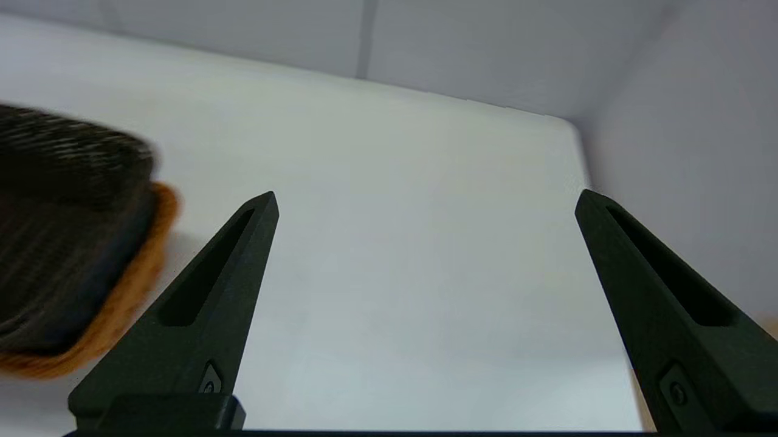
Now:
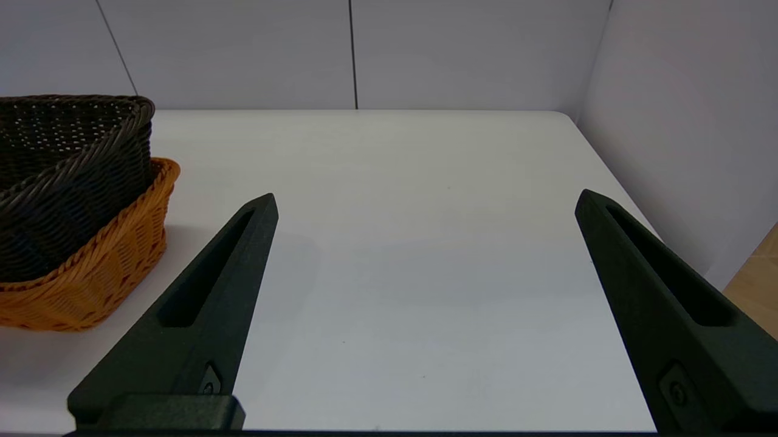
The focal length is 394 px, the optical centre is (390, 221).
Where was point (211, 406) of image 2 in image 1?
on the gripper
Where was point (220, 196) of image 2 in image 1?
[214, 202]
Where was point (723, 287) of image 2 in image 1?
hidden
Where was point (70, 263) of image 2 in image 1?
[88, 332]
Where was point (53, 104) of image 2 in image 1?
[40, 124]
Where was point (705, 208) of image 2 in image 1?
hidden
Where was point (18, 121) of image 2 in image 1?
out of view
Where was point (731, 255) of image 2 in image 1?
hidden
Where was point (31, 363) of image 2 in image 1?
[54, 389]
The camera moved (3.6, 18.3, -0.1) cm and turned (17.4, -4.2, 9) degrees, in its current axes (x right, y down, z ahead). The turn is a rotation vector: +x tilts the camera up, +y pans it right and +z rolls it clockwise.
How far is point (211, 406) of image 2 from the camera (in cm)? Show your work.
Same point in image 1: it moves with the camera, so can't triangulate
Estimated depth ≈ 6.1 cm
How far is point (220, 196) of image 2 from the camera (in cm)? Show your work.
Same point in image 1: (214, 202)
Lens distortion: small
Without the rotation = (214, 202) rotated by (-17.4, 4.2, -9) degrees = (250, 349)
Parallax in y = 349 − 196 = 153 px
Pixels from centre = 349 − 221 = 128 px
Depth = (focal length × move down − pixels from centre × move ahead) ÷ parallax = (394 × 18.3 − 128 × (-0.1)) ÷ 153 = (7210.2 − (-12.8)) ÷ 153 = 7223 ÷ 153 = 47.2 cm
